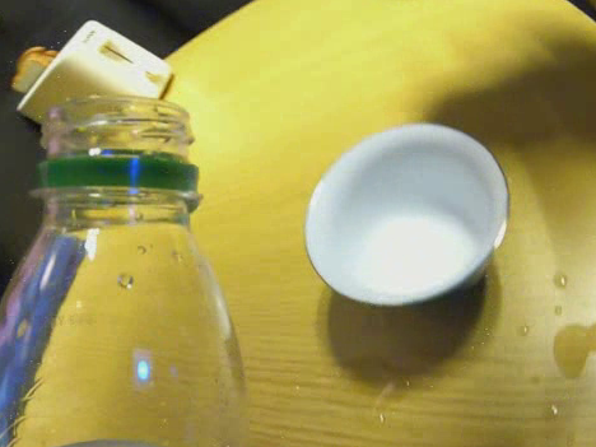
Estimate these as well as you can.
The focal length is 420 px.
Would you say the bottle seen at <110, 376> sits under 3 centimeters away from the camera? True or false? false
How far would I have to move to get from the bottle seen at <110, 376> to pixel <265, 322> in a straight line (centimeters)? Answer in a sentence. From the bottle seen at <110, 376> to pixel <265, 322> it is 19.8 centimeters.
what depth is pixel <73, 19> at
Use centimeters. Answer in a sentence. Pixel <73, 19> has a depth from the camera of 60.5 centimeters.
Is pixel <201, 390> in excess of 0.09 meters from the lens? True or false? false
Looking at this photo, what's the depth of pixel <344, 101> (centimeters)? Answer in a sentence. The distance between the lens and pixel <344, 101> is 33.3 centimeters.
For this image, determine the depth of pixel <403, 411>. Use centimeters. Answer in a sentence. The distance from the camera to pixel <403, 411> is 17.8 centimeters.
